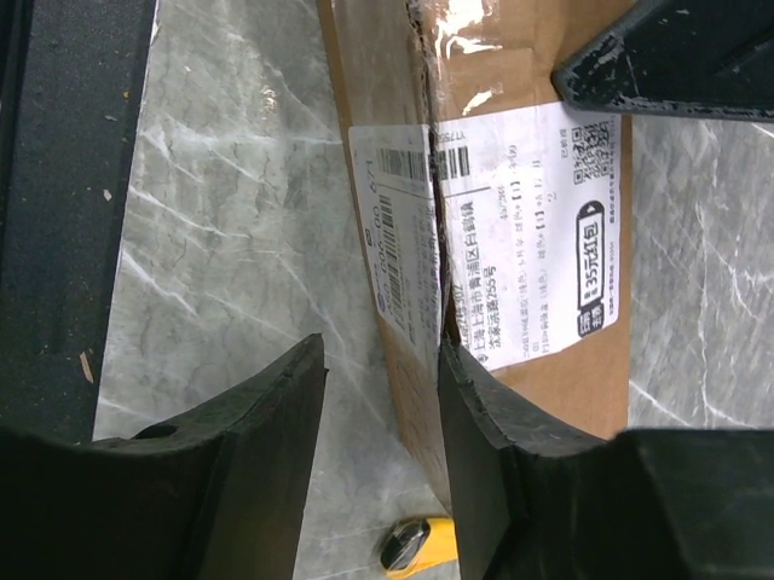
the cardboard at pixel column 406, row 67 lateral displacement relative to the gripper = 8 mm to the right
fingers to the cardboard forward along the gripper's axis = 36 mm
